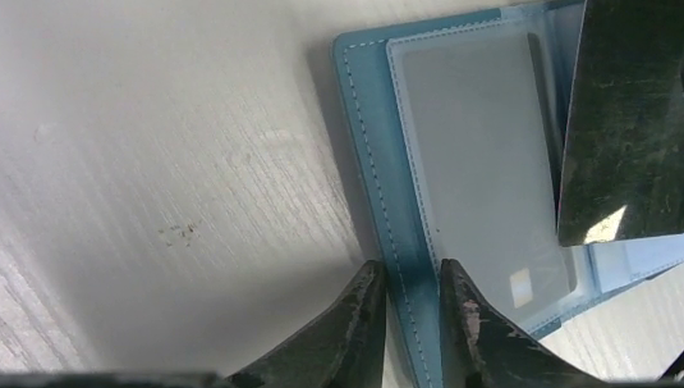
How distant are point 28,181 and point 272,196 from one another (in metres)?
0.050

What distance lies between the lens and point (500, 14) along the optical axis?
6.32 inches

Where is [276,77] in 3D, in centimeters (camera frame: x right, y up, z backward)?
(-1.5, 2.9, -14.1)

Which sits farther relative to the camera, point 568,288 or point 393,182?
point 568,288

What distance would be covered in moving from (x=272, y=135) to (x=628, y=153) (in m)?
0.109

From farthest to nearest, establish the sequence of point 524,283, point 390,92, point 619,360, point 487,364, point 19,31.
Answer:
point 619,360 → point 524,283 → point 390,92 → point 19,31 → point 487,364

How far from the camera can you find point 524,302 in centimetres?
16.8

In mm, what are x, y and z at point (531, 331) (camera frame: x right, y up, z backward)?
(61, -44, -169)

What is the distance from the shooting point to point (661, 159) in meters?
0.166

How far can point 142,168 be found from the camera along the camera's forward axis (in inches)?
5.12

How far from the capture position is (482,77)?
158 millimetres

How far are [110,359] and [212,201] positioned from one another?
4.1 centimetres

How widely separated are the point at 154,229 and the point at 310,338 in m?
0.055

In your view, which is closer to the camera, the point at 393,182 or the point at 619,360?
the point at 393,182

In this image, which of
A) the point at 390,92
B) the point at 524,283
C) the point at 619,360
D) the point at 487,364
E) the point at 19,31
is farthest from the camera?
the point at 619,360

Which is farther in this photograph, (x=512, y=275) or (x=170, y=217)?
(x=512, y=275)

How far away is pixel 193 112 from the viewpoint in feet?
0.438

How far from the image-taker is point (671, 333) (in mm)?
202

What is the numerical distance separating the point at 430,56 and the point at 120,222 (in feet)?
0.288

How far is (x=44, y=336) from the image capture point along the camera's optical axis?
12.4cm

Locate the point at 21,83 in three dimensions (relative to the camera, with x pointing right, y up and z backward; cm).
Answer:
(-6.4, 2.2, -12.2)

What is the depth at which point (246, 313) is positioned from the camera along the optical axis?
5.48 inches

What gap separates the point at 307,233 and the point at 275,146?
2.3 centimetres
